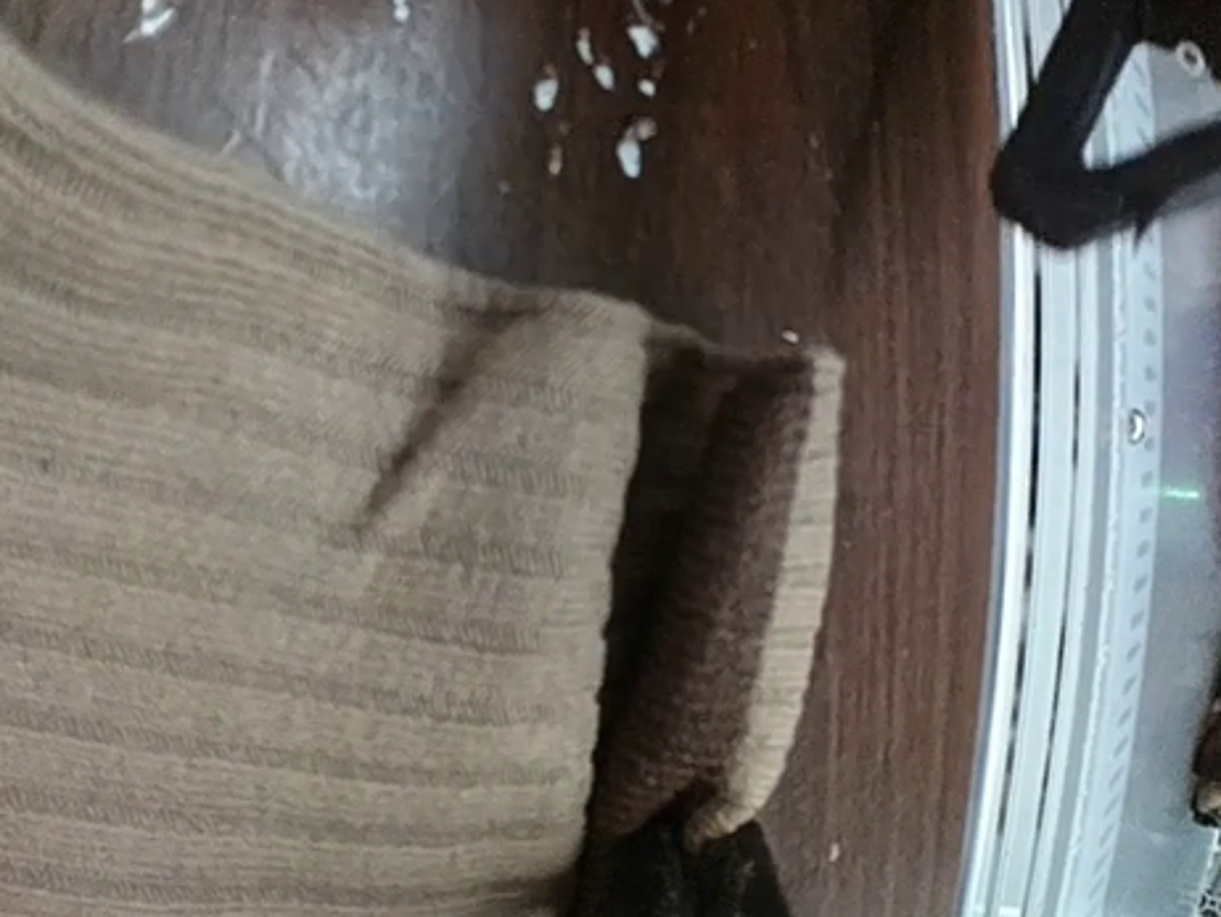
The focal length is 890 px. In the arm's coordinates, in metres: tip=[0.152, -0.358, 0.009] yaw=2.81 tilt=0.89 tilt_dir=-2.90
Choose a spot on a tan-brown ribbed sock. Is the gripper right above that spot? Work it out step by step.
Tan-brown ribbed sock: at (239, 527)
Spot straight below the gripper: (656, 843)
Offset right in the image ≈ -0.046 m
Offset up in the image ≈ 0.042 m
Image right, in the arm's axes = (cos(yaw), sin(yaw)) = (cos(2.81), sin(2.81)) = (-0.946, 0.326)
Image up, in the arm's axes = (-sin(yaw), cos(yaw)) = (-0.326, -0.946)
Move = offset right × image right + offset up × image up = -0.046 × (-0.946, 0.326) + 0.042 × (-0.326, -0.946) = (0.030, -0.055) m
Target = tip + move = (0.152, -0.358) + (0.030, -0.055) = (0.182, -0.413) m
Length of the move = √(0.030² + (-0.055)²) = 0.063 m
Lined up (within 0.02 m)? 0.063 ≥ 0.02, so no
